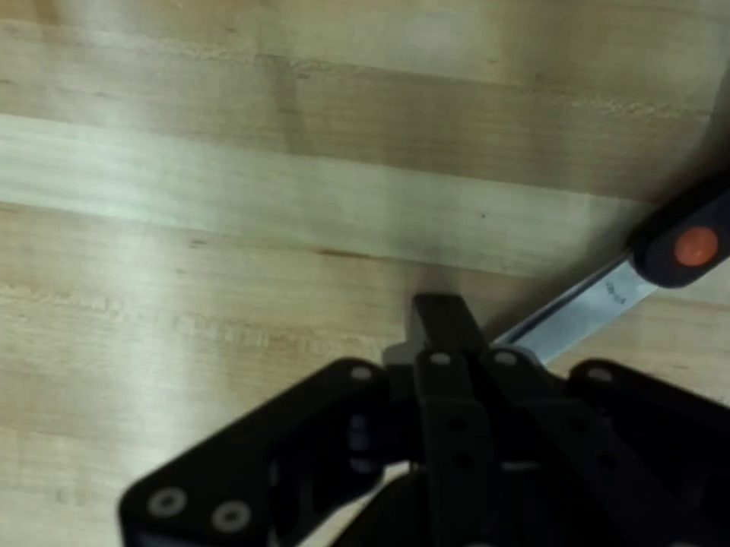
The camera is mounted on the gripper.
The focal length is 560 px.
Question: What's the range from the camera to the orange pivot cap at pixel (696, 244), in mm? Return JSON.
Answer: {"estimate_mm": 147}

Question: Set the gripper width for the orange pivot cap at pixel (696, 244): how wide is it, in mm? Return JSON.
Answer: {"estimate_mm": 11}

